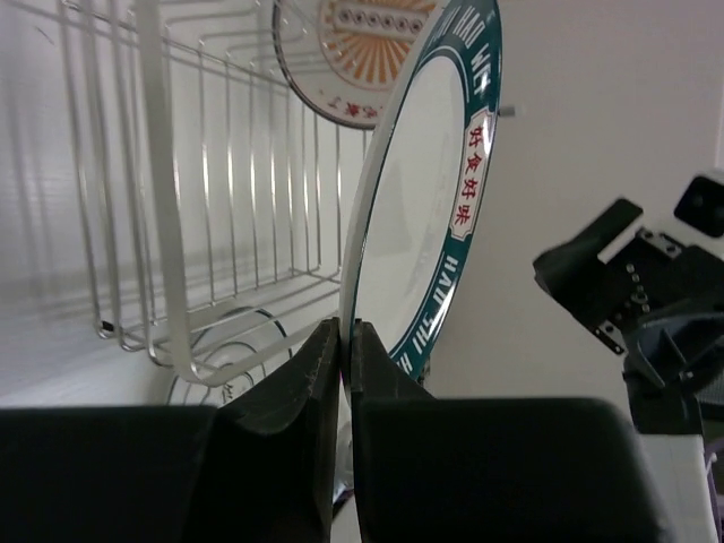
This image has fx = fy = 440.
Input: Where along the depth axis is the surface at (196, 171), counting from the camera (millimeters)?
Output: About 366 millimeters from the camera.
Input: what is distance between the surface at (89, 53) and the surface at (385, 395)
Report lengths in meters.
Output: They're about 0.312 meters apart.
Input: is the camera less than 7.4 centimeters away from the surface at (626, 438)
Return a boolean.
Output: True
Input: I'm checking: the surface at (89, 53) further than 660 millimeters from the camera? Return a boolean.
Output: False
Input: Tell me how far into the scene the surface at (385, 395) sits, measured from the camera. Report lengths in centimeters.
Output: 8.1 centimeters or so.
